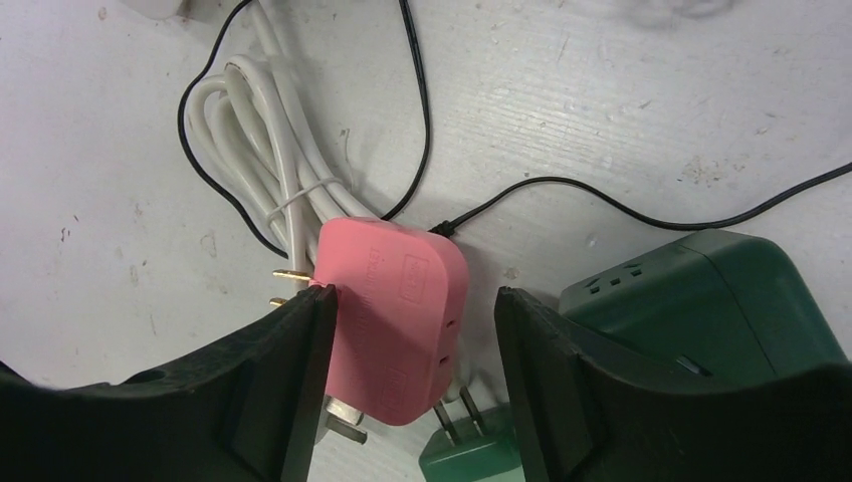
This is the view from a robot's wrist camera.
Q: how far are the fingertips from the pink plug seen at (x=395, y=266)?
1.4 centimetres.
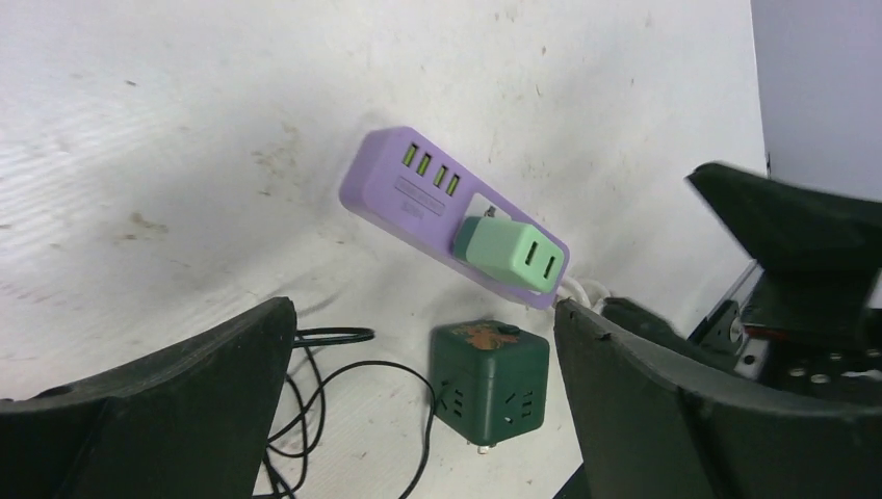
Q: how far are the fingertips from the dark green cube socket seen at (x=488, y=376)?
11.9 centimetres.
